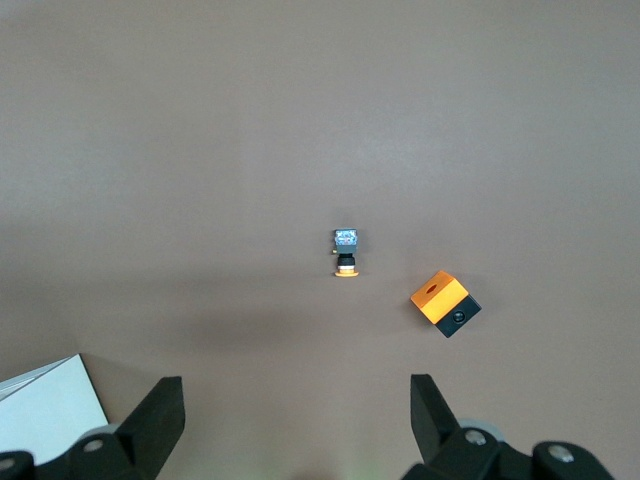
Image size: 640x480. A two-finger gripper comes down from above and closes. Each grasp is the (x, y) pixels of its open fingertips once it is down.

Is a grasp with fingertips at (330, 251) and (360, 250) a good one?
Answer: Yes

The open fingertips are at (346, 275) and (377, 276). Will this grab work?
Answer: No

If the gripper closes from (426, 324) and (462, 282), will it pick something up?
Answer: Yes

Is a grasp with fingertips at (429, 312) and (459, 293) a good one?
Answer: No

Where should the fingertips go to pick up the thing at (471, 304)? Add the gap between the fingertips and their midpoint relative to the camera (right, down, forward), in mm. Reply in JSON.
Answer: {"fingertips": [[424, 322], [466, 285]], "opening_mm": 90, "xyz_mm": [196, 100, 616]}

